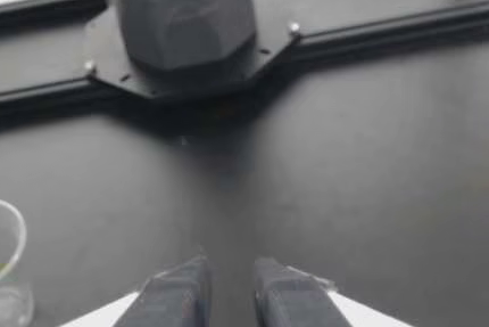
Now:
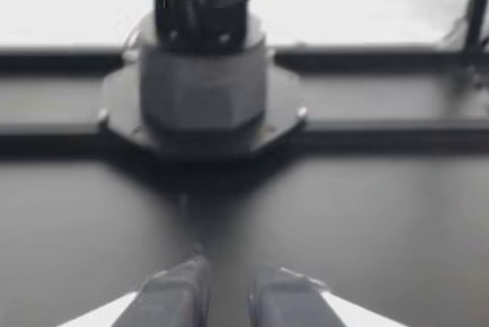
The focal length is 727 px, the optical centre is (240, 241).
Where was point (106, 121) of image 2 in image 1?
[94, 72]
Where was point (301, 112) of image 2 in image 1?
[293, 28]
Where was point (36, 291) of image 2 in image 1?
[48, 263]
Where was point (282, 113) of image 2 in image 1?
[274, 31]
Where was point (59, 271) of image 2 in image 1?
[68, 239]
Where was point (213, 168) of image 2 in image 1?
[211, 102]
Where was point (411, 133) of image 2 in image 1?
[416, 29]
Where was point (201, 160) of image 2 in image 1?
[197, 96]
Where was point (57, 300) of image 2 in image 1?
[69, 269]
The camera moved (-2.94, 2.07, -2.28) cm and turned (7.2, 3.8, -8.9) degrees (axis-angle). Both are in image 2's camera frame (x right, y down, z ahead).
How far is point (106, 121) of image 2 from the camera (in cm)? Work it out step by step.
Match in image 1: (94, 72)
Lens distortion: small
Corrected for the turn = (94, 72) rotated by (-7.2, -3.8, 8.9) degrees = (68, 140)
Shift in x = 68 - 106 = -38 px
Pixels from centre = 68 - 240 = -172 px
Depth = (focal length · move right - pixels from centre · move ahead) / shift = (727 · (-2.94) - (-172) · (-2.28)) / (-38) = (-2137.38 - 392.16) / (-38) = -2529.54 / (-38) = 66.6 cm
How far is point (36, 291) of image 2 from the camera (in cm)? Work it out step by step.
Match in image 1: (48, 263)
Lens distortion: small
Corrected for the turn = (48, 263) rotated by (-7.2, -3.8, 8.9) degrees = (-15, 321)
Shift in x = -15 - 36 = -51 px
Pixels from centre = -15 - 240 = -255 px
Depth = (focal length · move right - pixels from centre · move ahead) / shift = (727 · (-2.94) - (-255) · (-2.28)) / (-51) = (-2137.38 - 581.4) / (-51) = -2718.78 / (-51) = 53.3 cm
